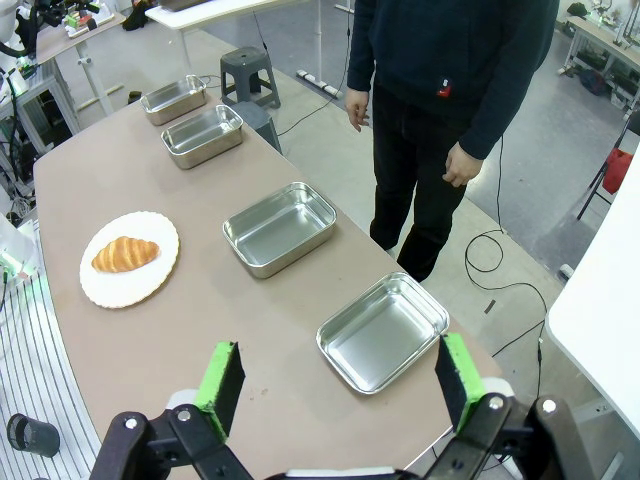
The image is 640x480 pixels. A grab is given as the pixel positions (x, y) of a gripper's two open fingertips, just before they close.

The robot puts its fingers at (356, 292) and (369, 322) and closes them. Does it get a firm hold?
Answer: Yes

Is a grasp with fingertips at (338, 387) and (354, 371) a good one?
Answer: Yes

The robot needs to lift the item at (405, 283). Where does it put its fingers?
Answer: [[355, 291], [372, 322]]

